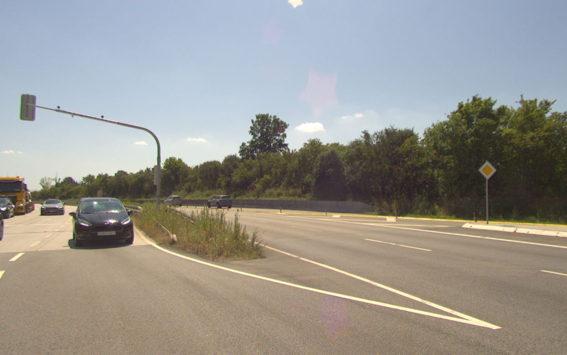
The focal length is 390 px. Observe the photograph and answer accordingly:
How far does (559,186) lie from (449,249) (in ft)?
82.2

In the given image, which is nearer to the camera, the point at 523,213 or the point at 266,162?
the point at 523,213

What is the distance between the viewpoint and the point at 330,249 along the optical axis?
35.3 feet

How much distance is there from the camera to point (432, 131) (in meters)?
33.3

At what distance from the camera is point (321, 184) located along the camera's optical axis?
4036 cm

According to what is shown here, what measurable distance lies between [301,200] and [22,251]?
3269 cm

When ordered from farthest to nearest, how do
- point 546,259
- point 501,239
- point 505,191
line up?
point 505,191 → point 501,239 → point 546,259

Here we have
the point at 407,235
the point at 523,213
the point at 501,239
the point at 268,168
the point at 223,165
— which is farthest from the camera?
the point at 223,165

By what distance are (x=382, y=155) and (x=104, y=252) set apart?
1313 inches

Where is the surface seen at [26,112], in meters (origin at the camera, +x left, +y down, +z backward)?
(13.12, -3.24, -19.68)

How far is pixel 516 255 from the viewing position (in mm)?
9126

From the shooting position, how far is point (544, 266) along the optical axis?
7.98m

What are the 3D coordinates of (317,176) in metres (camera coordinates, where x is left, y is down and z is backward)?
(-3.53, -0.07, -40.42)

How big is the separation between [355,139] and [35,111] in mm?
28478

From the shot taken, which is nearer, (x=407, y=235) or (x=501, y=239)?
(x=501, y=239)

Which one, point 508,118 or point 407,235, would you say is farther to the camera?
point 508,118

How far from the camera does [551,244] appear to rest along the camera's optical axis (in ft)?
35.9

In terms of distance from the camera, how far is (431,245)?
11.2 meters

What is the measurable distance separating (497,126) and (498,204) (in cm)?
814

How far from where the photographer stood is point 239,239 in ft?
35.1

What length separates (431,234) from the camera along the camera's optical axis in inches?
561

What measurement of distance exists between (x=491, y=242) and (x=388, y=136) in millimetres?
26522

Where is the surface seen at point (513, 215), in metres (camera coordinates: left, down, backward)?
(-17.11, 2.72, -28.73)
